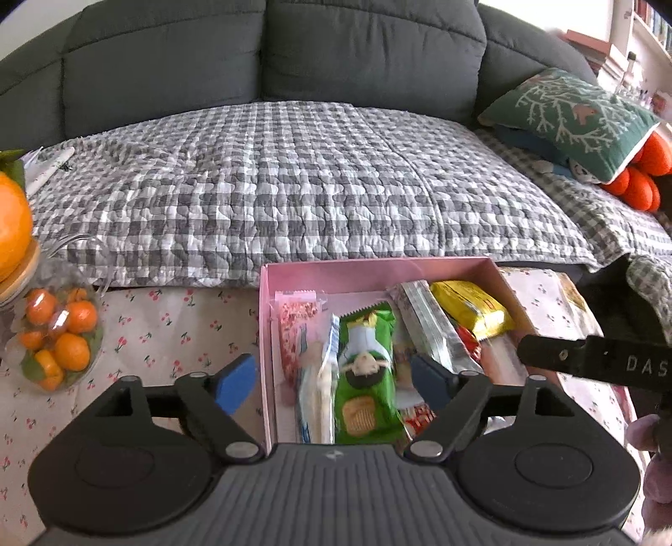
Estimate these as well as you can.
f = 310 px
what depth is the spot at (474, 317) at
Report lengths in inches.
10.6 in
Between the spot at (279, 399) and the spot at (584, 164), what's the distance, in inches?
27.3 in
please estimate depth for the spot at (321, 201)
Report lengths in inches.
13.0 in
Now determine: the spot at (279, 399) or the spot at (584, 164), which is farther from the camera?
the spot at (584, 164)
What's the z-distance of the spot at (244, 169) from the camera, in inches?
13.5 in
How much is the distance from the spot at (321, 201) to the spot at (474, 317), in inches?
7.8 in
What is the Euclidean distance between the spot at (414, 478) and the spot at (244, 169), in inches?
14.2 in
In this picture, how far from the camera is the spot at (414, 478), in inches?
2.0 in
